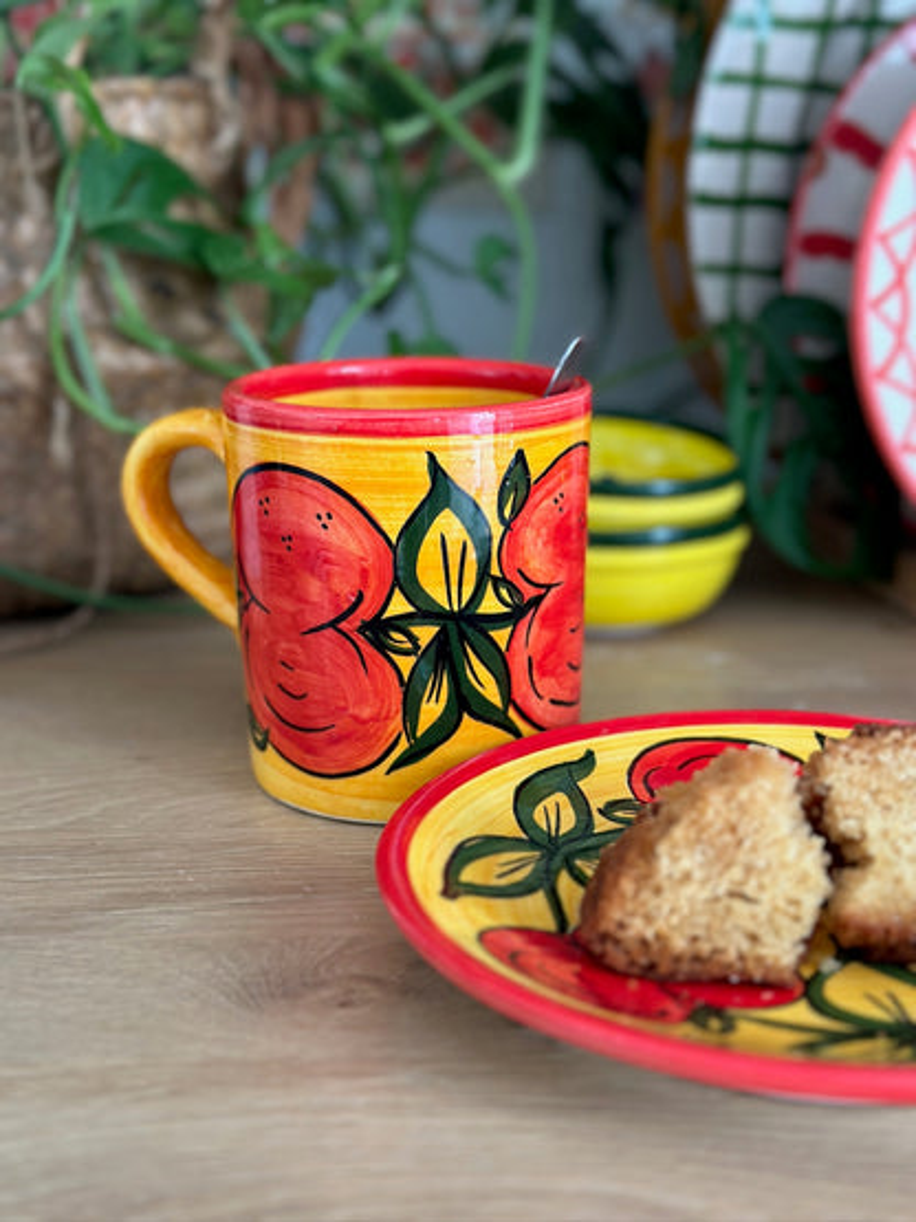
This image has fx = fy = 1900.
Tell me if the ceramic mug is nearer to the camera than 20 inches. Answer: Yes.
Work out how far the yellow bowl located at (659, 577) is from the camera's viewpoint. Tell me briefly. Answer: Roughly 22.2 inches from the viewpoint.
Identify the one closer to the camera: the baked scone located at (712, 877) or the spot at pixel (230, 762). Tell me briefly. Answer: The baked scone located at (712, 877), I think.
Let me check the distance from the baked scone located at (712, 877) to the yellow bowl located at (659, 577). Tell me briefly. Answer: ~8.6 inches
